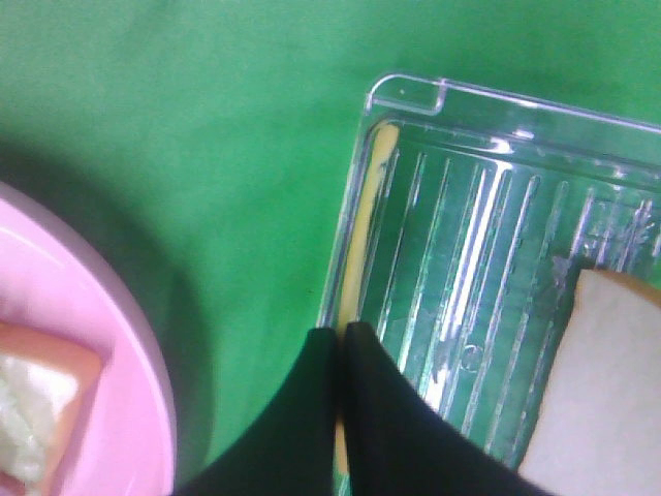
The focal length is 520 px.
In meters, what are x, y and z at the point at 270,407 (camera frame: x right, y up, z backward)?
(-0.010, -0.029, -0.084)

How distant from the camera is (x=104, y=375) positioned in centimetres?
20.1

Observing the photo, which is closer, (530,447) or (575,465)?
(575,465)

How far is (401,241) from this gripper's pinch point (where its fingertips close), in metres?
0.089

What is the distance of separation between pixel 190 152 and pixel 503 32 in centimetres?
12.2

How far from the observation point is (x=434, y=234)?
0.659 ft

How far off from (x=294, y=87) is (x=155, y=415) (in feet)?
0.416

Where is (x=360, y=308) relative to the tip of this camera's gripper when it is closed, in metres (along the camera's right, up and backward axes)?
(0.012, 0.000, -0.084)

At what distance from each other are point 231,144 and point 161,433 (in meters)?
0.106

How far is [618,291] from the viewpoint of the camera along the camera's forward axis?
180 mm

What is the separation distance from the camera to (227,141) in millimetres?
191

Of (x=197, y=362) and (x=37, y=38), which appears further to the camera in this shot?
(x=197, y=362)

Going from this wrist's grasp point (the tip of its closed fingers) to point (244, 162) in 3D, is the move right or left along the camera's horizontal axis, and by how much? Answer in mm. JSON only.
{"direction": "left", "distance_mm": 32}

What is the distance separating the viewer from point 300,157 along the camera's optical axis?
0.193 m

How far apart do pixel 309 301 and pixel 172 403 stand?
0.203ft

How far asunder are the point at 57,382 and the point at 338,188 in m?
0.121

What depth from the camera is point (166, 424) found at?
0.178 m

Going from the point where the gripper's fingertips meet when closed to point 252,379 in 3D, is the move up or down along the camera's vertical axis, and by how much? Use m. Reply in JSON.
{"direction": "down", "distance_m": 0.029}

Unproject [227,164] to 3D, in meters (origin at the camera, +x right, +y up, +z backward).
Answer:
(-0.038, 0.024, -0.193)

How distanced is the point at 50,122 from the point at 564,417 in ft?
0.709

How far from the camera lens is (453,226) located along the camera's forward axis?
200mm

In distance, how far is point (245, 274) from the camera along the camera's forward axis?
0.660 ft

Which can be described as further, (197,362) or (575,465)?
(197,362)

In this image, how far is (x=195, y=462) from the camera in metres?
0.215

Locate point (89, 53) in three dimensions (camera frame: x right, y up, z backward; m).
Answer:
(-0.085, 0.062, -0.184)
